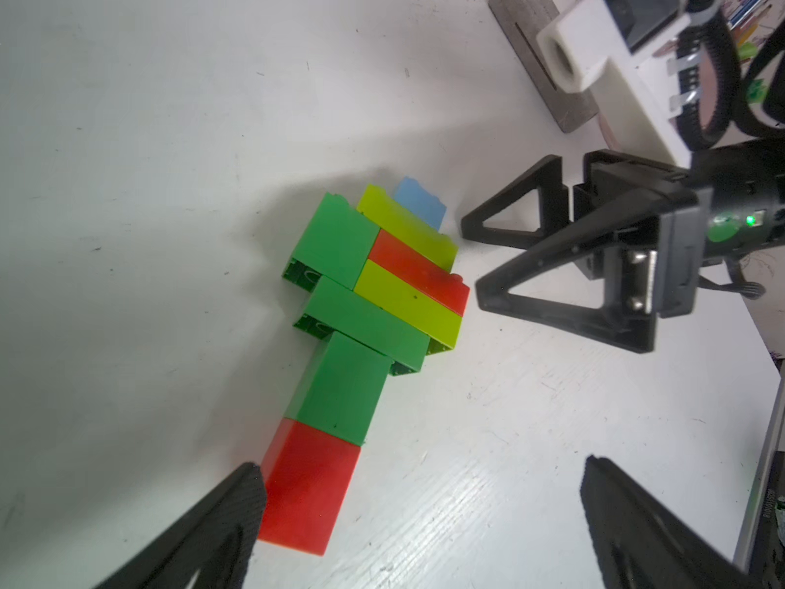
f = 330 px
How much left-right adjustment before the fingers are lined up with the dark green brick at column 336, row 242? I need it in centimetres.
Looks like 4.5 cm to the left.

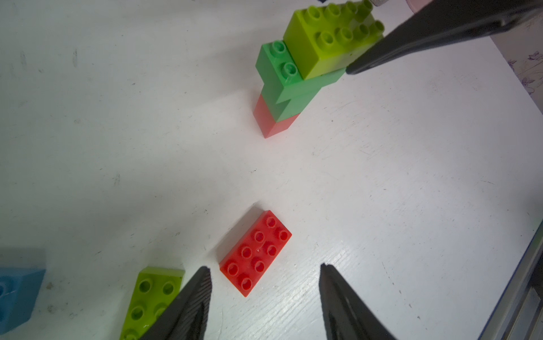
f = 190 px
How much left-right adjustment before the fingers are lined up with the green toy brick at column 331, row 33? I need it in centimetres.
Looks like 3.6 cm to the right.

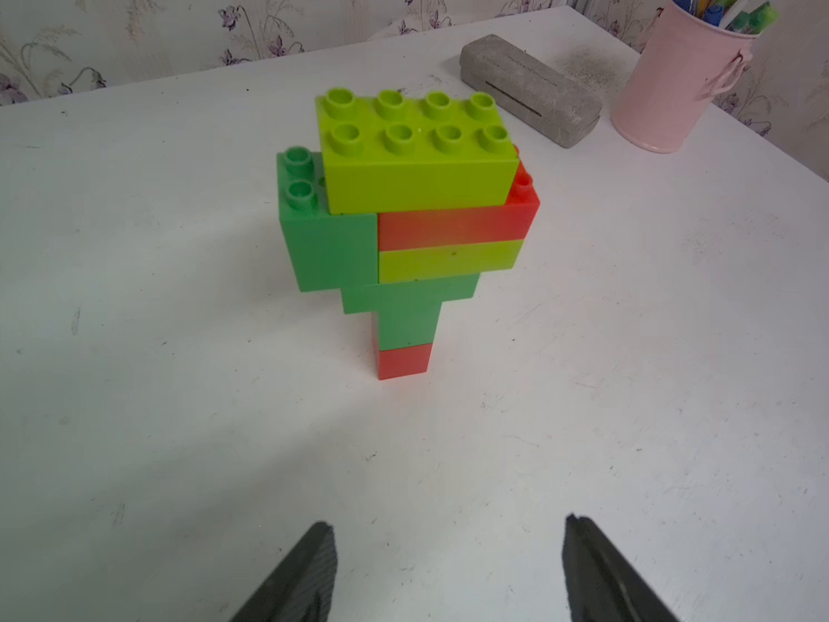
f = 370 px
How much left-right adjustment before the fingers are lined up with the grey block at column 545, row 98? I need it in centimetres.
Looks like 9.4 cm to the right.

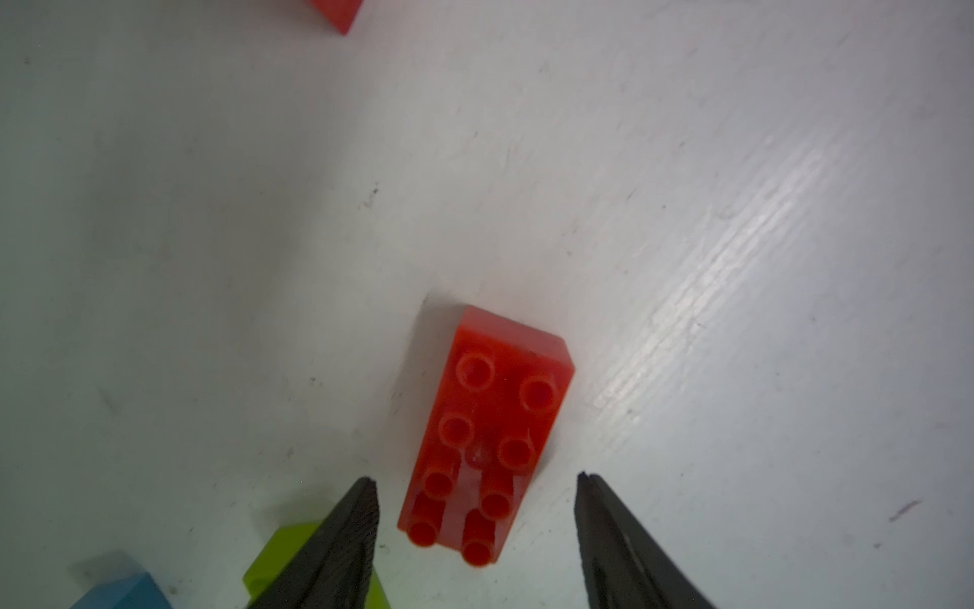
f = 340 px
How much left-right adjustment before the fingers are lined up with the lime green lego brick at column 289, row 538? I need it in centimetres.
Looks like 6.9 cm to the left.

